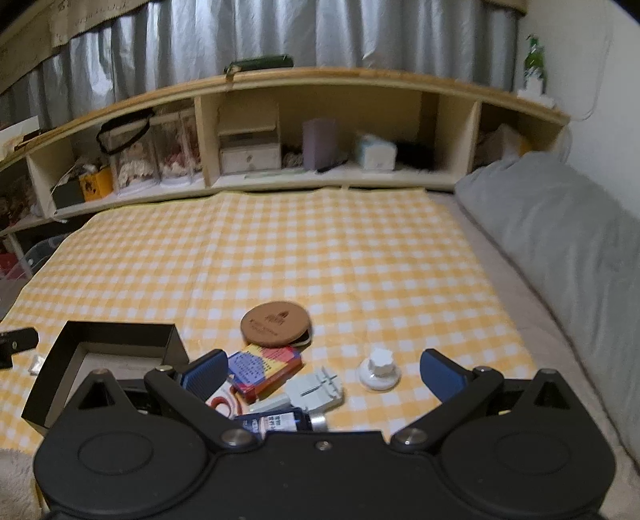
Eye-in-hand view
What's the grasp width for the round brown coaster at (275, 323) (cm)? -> 9.9 cm
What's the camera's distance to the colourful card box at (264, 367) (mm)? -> 340 mm
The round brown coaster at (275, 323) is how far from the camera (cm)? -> 39.7 cm
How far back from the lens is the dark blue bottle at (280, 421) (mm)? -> 256 mm
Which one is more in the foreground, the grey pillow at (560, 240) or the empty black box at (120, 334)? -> the empty black box
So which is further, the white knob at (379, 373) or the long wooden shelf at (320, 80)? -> the long wooden shelf
